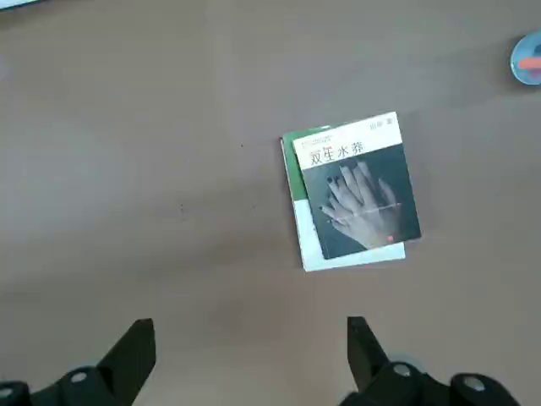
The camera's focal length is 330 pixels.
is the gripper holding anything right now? No, it's empty.
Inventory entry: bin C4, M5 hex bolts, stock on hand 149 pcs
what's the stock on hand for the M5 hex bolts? 149 pcs
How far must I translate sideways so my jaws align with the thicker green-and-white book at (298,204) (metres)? 0.053 right
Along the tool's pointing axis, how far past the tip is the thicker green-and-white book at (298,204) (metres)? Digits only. 0.405
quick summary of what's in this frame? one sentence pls Two stacked books, the top one with a hand on its cover, lie on a plain grey-brown surface, with black gripper fingers at the bottom and part of a round blue object at the right edge.
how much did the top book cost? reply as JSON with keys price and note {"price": null, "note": "can't tell the price from the photo"}
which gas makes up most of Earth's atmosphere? Nitrogen
